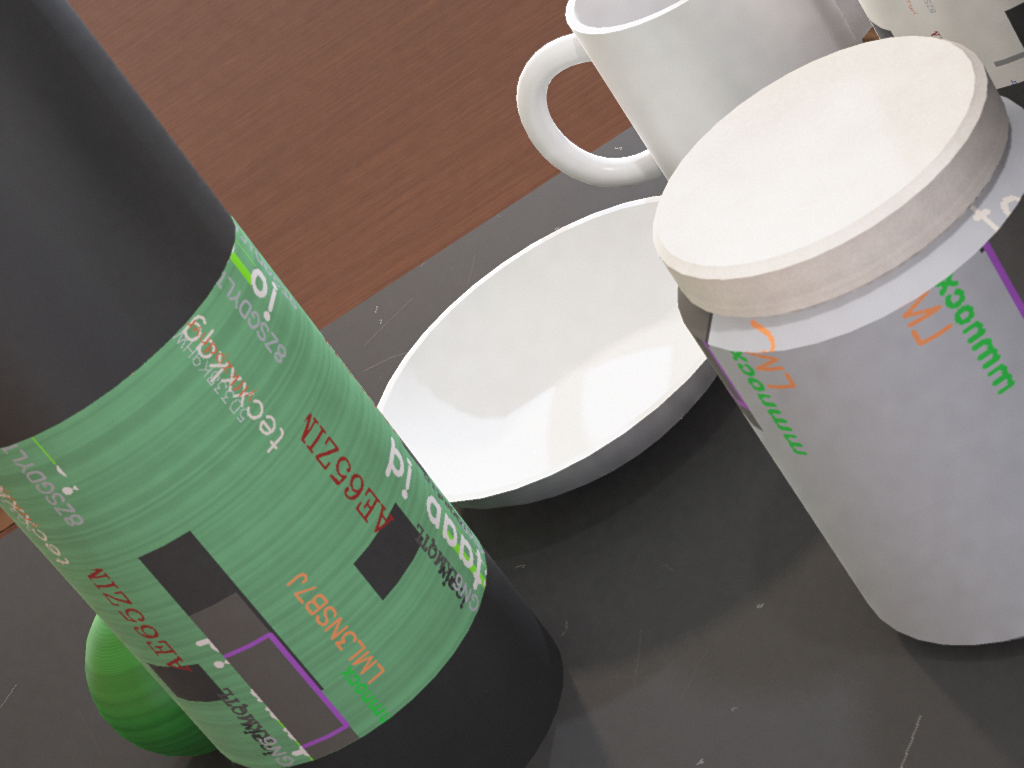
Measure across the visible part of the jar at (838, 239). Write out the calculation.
Real size ≈ 11.8 cm
Opposite edges: (838, 51), (838, 558)
Apparent size = 558 − 51 = 507 px
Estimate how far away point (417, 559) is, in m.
0.566
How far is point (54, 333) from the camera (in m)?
0.504
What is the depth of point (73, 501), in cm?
52.8
